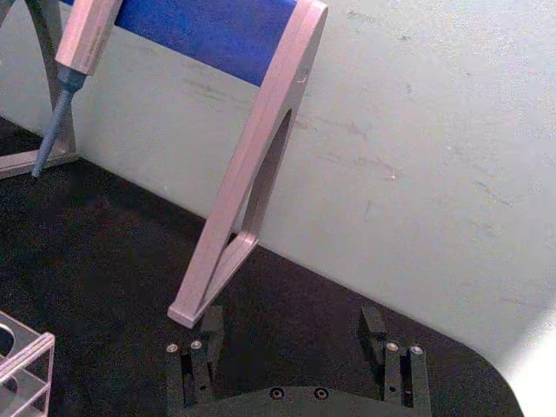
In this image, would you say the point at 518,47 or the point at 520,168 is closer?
the point at 518,47

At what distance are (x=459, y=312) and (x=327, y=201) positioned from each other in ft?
0.690

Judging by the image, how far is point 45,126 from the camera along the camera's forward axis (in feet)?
1.635

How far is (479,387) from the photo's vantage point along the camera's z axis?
1.206 ft

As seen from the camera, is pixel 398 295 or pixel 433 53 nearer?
pixel 433 53

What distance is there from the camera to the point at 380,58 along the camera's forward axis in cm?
34.8

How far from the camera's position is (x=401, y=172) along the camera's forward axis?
379 mm

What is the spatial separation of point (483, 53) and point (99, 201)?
44.4 cm

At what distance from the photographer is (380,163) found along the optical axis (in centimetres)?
38.3

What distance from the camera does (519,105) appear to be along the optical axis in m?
0.329

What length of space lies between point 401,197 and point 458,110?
10.6 centimetres

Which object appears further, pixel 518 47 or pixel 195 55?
pixel 518 47

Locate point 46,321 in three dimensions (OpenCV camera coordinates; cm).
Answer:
(-17.6, 8.6, 26.0)

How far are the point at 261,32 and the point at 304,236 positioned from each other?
9.90 inches

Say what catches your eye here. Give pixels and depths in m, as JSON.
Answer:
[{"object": "rack", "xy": [21, 356], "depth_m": 0.154}]

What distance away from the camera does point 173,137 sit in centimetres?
44.5

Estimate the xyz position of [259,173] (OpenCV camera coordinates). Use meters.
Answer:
(-0.018, -0.038, 0.365)

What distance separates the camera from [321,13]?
0.245 metres
